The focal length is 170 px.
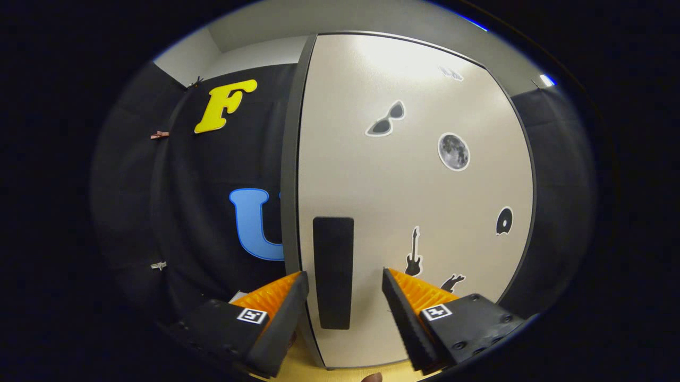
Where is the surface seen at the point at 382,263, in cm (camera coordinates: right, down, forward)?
(4.0, 7.8, 16.6)

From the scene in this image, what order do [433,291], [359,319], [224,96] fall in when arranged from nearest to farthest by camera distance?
[433,291] < [359,319] < [224,96]

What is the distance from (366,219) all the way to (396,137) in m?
0.102

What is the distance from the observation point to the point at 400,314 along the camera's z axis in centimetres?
8.6

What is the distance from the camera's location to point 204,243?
633 mm

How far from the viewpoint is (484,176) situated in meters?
0.168

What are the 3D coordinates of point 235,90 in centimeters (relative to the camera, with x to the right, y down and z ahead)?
(-59.3, -67.2, 62.3)

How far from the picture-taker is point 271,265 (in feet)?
2.172

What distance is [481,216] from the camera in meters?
0.169

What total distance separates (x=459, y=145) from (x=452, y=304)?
0.628ft

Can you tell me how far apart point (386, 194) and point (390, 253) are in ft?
0.227

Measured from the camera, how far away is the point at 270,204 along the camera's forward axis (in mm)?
667

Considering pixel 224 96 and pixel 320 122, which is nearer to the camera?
pixel 320 122

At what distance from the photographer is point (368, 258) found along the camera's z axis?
0.544ft

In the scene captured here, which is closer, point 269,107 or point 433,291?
point 433,291

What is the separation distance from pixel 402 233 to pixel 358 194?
6.5 centimetres

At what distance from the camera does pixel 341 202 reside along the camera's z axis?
166 millimetres
